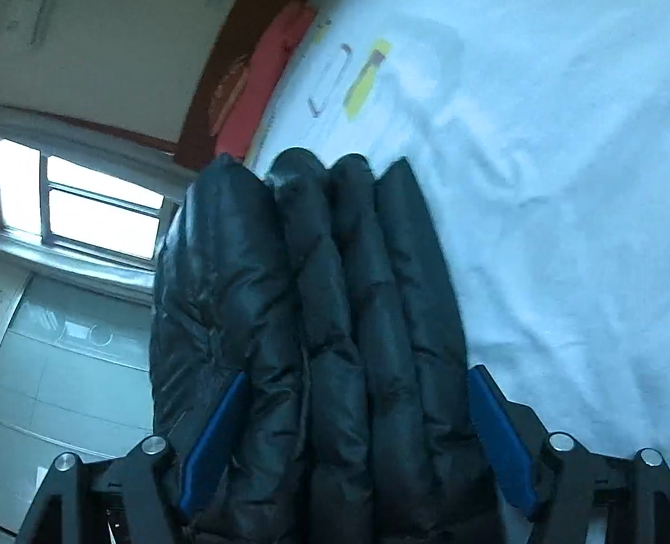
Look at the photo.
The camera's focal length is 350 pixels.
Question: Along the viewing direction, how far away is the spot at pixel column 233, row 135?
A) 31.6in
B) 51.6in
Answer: B

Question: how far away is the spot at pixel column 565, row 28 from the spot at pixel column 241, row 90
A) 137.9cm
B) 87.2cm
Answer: A

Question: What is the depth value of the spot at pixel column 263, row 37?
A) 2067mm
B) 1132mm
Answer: B

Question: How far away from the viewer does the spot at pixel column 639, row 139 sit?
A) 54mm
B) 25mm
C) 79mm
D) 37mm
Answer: C

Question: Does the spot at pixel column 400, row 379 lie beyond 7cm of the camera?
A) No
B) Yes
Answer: B

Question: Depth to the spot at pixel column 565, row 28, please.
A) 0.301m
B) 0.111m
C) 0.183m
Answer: B

